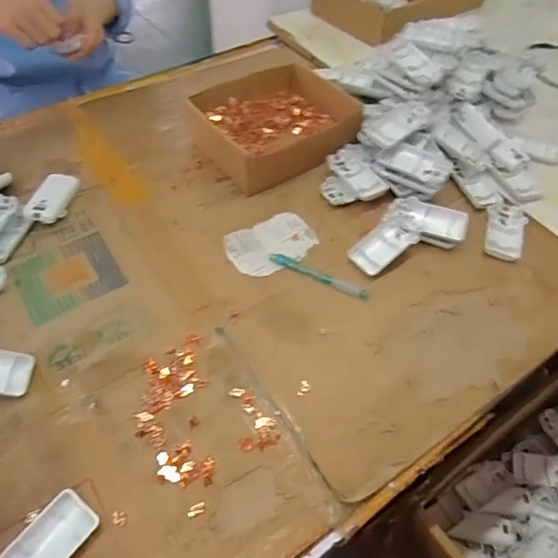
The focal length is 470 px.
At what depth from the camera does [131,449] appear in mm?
454

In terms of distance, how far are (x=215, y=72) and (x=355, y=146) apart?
0.334m

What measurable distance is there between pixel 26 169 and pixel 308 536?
2.045 ft

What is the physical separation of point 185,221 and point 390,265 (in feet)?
0.892

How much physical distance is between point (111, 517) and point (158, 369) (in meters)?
0.143

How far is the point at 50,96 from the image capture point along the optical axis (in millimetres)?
928

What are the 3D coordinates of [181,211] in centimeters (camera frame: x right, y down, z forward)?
(-13.1, -9.1, 63.7)

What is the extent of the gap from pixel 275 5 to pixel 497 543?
124.1 centimetres

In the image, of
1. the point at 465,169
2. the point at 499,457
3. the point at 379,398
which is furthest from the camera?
the point at 499,457

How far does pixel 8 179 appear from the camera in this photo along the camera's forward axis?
0.638m

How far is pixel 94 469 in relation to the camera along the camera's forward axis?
443 millimetres

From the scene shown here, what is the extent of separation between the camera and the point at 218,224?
63.0 cm

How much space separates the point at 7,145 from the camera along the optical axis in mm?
716

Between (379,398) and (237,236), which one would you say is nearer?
(379,398)

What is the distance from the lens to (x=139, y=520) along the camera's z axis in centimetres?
41.8

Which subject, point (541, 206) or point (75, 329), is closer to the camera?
point (75, 329)

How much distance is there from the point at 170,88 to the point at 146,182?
0.256 meters

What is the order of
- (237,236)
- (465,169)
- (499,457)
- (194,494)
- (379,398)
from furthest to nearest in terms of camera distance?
(499,457)
(465,169)
(237,236)
(379,398)
(194,494)

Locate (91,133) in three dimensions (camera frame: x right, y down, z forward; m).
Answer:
(-0.294, -0.228, 0.742)

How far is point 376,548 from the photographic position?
0.695 m

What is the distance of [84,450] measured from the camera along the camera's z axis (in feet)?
1.481

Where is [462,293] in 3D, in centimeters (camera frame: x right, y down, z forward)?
(22.2, 1.8, 57.3)

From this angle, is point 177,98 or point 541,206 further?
point 177,98
